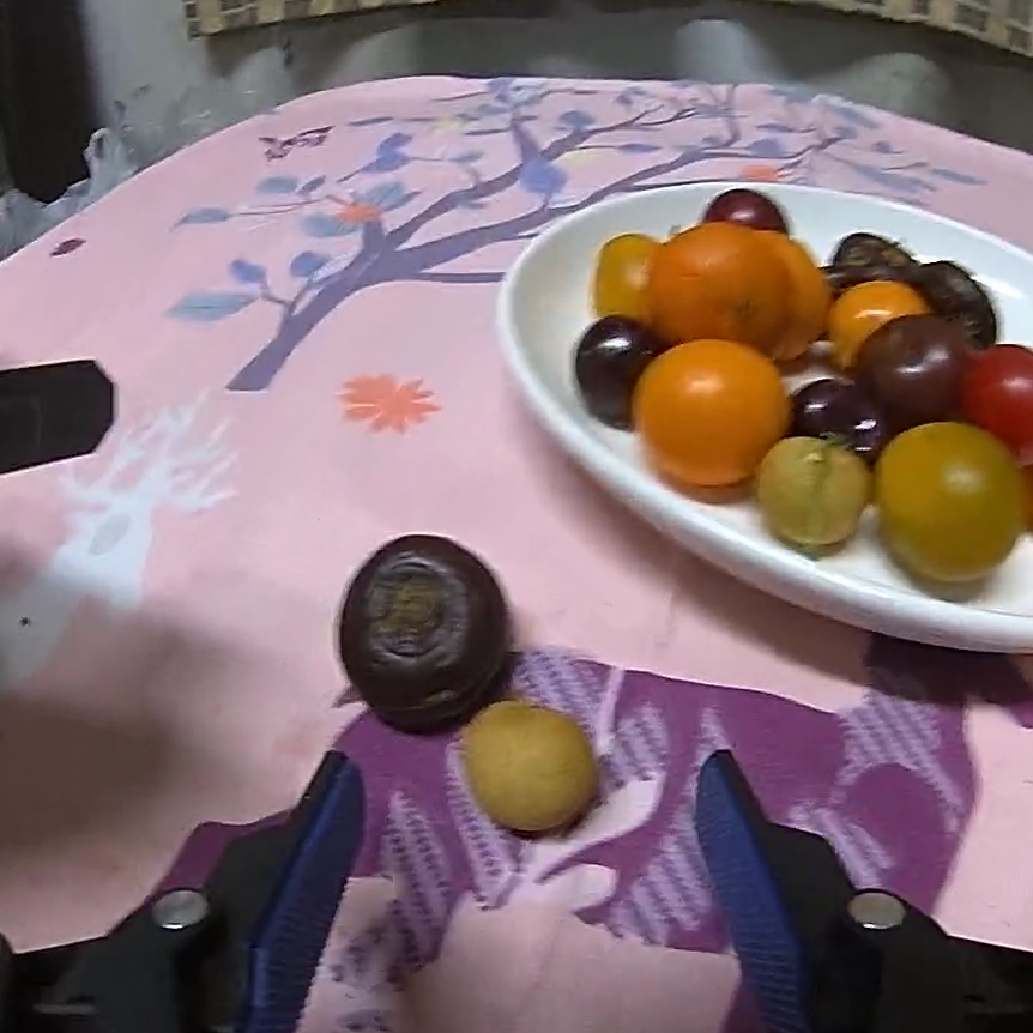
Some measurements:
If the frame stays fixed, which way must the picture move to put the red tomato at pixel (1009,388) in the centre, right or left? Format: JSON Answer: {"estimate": "left"}
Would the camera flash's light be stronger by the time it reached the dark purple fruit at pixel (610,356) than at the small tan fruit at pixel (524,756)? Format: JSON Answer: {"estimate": "no"}
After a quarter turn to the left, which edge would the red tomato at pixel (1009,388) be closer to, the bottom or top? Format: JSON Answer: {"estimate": "top"}
